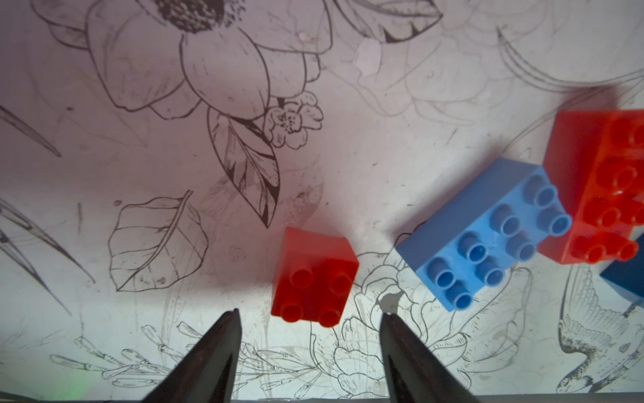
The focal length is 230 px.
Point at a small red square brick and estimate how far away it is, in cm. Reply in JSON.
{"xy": [315, 278], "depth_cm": 9.0}
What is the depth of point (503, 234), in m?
0.092
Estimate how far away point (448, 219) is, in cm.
10.4
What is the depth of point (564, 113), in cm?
10.2
